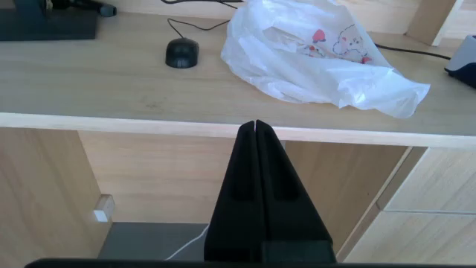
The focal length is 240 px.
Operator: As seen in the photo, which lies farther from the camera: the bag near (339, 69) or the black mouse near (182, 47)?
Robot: the black mouse
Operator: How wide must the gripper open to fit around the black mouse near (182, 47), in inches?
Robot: 1.9 inches
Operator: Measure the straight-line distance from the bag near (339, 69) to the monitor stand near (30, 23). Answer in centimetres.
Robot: 55.4 centimetres
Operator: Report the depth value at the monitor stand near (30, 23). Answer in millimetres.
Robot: 456 millimetres
